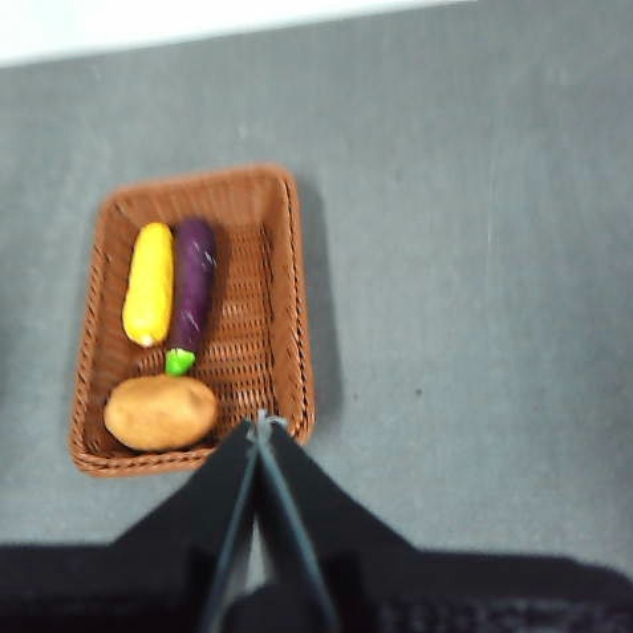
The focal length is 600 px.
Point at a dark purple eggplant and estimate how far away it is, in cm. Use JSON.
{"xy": [191, 285], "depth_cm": 53.8}
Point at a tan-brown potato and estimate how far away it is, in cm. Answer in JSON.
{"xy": [161, 412], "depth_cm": 46.2}
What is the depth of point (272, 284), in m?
0.571
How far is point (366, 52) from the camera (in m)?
0.725
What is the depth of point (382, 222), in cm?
60.2
